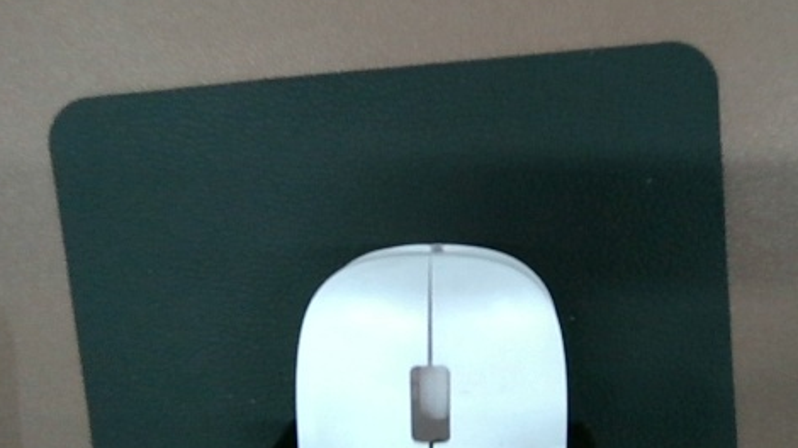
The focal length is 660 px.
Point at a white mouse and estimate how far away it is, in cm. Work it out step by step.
Position in the image: (433, 384)
Endpoints: (299, 436), (566, 436)
Size in the image = 566 - 299 = 267 px
Actual size ~ 5.8 cm
Depth = focal length * actual size / size in the image = 660 * 5.8 / 267 = 14.3 cm
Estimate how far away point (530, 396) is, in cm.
14.6
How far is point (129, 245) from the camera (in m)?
0.16
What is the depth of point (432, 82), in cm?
16.0
